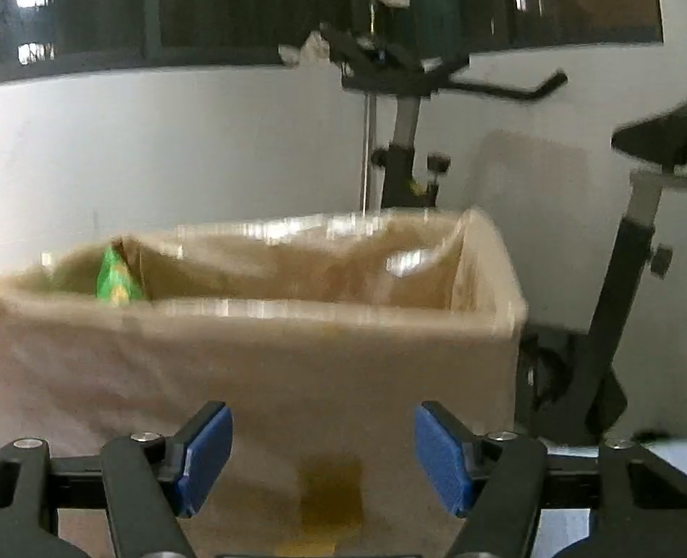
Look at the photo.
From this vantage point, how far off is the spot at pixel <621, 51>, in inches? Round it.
39 in

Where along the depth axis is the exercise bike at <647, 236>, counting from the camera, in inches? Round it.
32 in

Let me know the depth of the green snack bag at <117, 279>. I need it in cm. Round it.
33 cm

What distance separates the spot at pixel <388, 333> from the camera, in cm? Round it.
20 cm

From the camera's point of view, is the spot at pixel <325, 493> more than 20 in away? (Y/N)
N

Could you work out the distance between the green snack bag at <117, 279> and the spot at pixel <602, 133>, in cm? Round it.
110 cm

